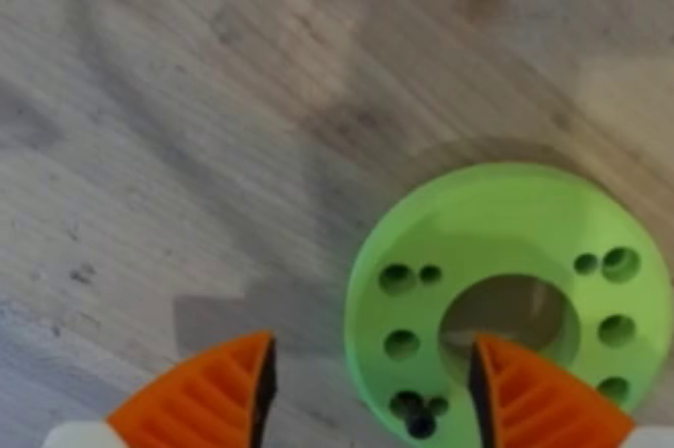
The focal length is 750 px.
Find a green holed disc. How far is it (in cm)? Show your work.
Pixel: (508, 216)
Endpoints: (346, 360), (658, 249)
Size in the image = sqrt((658 - 346)^2 + (360 - 249)^2) = 331 px
Physical size ≈ 8.6 cm
Depth = focal length * physical size / size in the image = 750 * 8.6 / 331 = 19.5 cm
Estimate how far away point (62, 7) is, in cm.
18.7
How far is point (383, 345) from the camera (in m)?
0.202
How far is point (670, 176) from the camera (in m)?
0.199
